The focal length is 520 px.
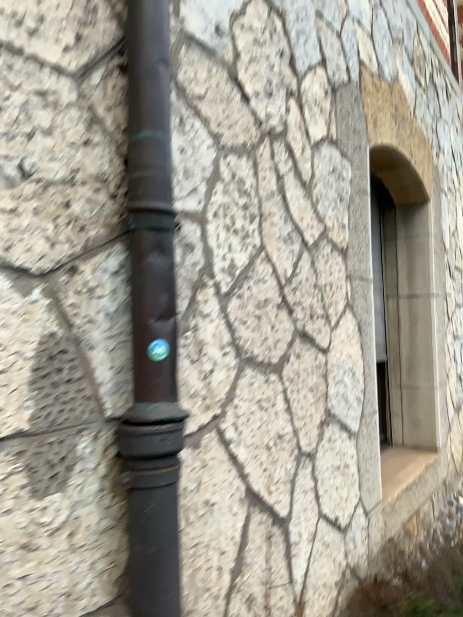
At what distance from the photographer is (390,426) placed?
12.7ft

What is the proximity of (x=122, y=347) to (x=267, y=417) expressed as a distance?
722mm

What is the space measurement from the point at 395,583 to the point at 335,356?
89cm

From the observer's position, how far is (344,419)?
226 centimetres

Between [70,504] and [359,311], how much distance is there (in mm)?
1789

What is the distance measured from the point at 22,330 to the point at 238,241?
2.61 feet

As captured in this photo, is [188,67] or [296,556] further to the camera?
[296,556]

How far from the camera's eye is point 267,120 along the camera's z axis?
182 cm

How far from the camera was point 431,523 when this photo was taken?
2668 millimetres

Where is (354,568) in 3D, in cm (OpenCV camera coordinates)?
(54, 117, 225)

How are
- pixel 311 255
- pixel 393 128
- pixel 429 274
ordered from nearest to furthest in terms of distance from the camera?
pixel 311 255 < pixel 393 128 < pixel 429 274

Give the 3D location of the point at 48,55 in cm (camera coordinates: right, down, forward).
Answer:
(-37, -50, 104)

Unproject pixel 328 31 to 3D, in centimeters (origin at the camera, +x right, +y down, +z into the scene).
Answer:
(44, -123, 235)

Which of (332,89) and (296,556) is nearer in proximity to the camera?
(296,556)

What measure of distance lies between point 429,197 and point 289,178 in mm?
2152

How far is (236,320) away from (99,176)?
63cm

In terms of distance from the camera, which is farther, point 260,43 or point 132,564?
point 260,43

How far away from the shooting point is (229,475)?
1.50m

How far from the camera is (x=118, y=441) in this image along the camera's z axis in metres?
1.11

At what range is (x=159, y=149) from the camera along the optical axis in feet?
3.76

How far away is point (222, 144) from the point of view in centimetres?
157

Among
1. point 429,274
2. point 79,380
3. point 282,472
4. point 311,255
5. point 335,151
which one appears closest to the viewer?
point 79,380

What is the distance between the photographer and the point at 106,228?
1.16 m
